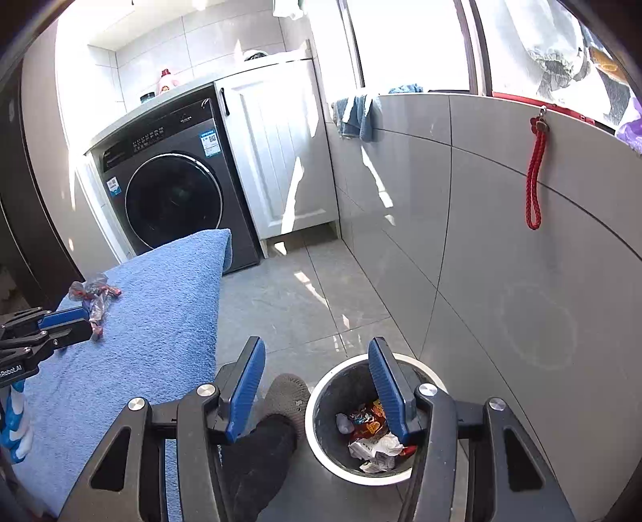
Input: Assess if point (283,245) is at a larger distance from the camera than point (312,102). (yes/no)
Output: Yes.
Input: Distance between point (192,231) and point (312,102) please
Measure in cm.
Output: Around 76.7 centimetres.
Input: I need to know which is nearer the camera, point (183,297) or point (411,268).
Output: Point (183,297).
